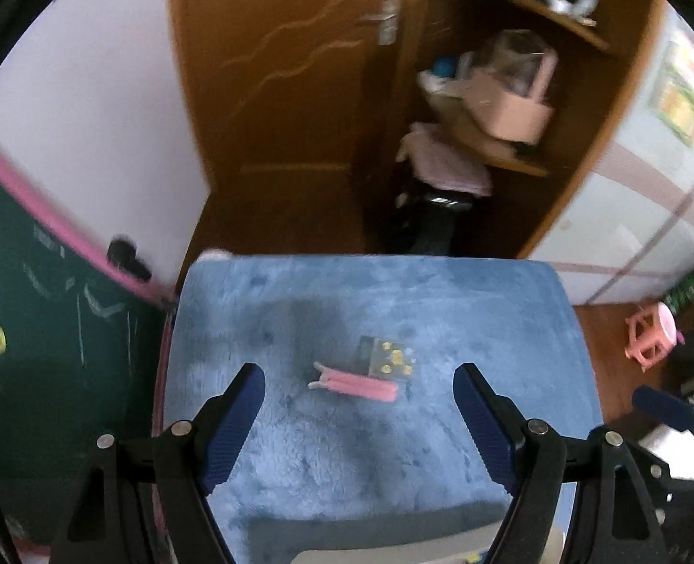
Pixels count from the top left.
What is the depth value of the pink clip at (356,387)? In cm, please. 32.4 cm
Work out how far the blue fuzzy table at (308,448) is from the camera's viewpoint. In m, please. 0.294 m
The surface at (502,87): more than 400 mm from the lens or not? Yes
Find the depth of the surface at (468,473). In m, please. 0.281 m
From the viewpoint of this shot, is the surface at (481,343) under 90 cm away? Yes
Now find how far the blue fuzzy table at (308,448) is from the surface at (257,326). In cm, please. 16.8 cm
